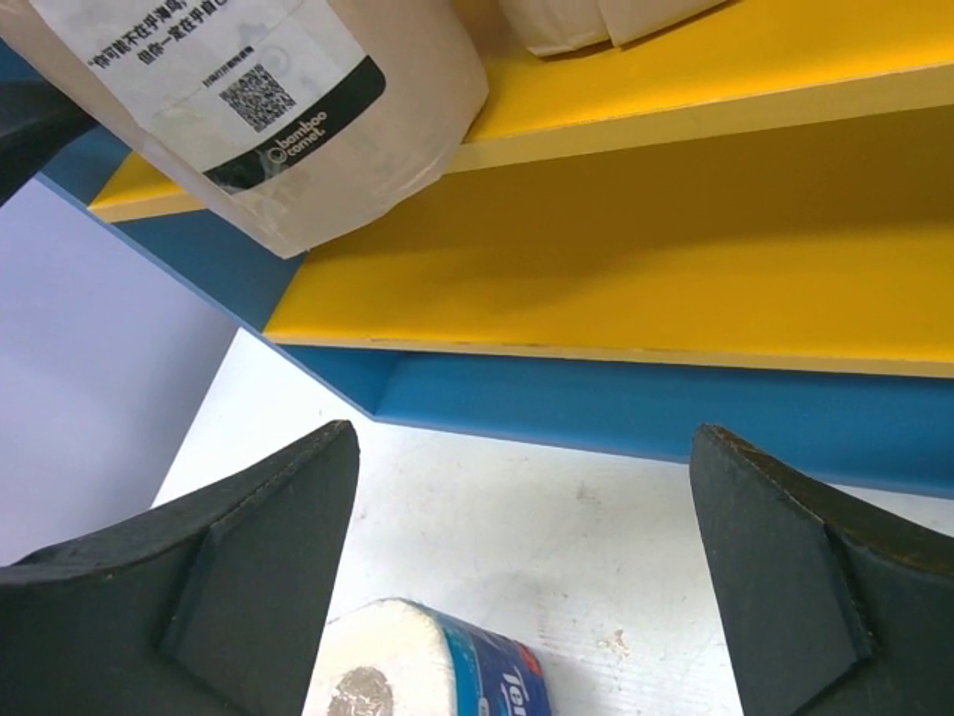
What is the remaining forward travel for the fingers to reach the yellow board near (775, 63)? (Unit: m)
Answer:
0.085 m
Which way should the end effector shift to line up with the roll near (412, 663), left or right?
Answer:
Left
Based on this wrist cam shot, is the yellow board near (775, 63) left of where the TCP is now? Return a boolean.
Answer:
False
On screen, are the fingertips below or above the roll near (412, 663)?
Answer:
Above
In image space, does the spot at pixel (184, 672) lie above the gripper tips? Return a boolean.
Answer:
False
